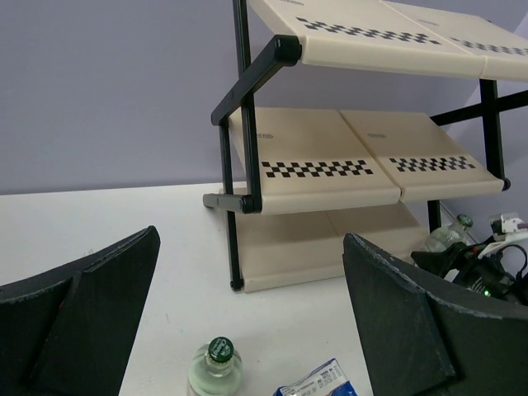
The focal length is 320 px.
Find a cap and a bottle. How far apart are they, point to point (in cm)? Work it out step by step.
Cap: at (220, 350), depth: about 33.9 cm
Bottle: at (215, 370), depth: about 33.9 cm
Gap across the image: about 2.3 cm
Depth gap = 33.9 - 33.9 = 0.0 cm
Straight-line distance = sqrt(gap across the image^2 + depth gap^2) = sqrt(2.3^2 + 0.0^2) = 2.3 cm
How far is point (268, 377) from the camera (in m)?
0.488
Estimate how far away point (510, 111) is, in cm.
75.8
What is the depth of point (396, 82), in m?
0.745
